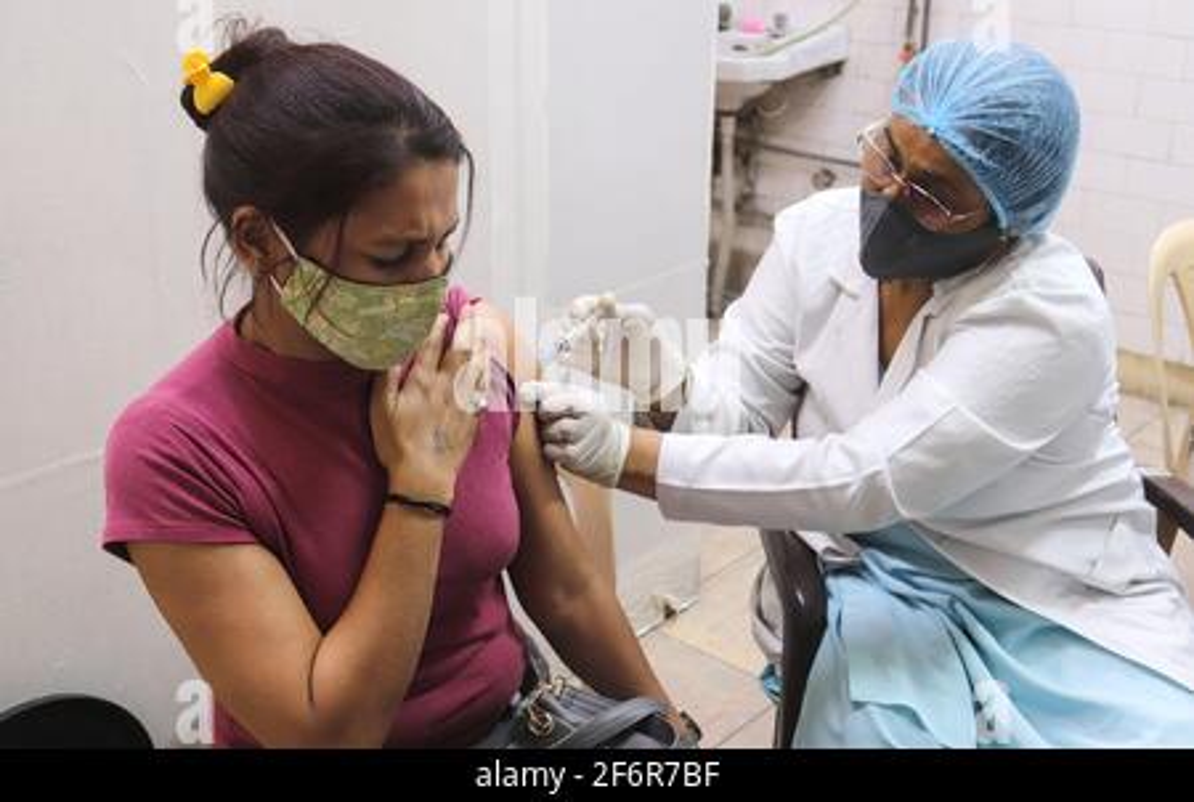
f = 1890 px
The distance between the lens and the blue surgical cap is 2.09 m.
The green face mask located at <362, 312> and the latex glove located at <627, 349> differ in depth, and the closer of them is the green face mask.
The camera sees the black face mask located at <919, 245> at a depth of 2.17 m.
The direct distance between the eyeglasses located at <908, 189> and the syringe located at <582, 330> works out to 0.42 m.
